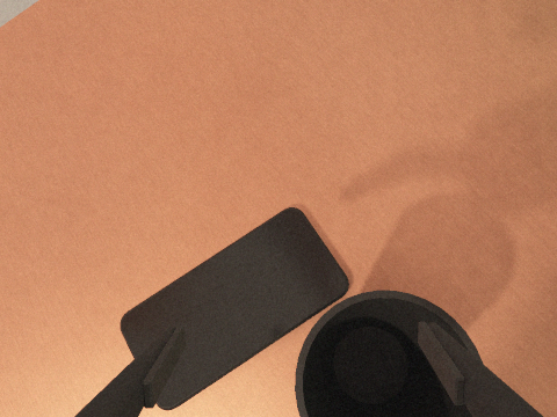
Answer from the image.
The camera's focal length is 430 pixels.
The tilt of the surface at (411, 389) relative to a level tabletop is 84°.
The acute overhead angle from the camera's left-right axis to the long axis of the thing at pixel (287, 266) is 32°.
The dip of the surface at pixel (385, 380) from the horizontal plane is 0°.
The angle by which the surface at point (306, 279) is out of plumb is 90°.
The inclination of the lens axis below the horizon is 73°.
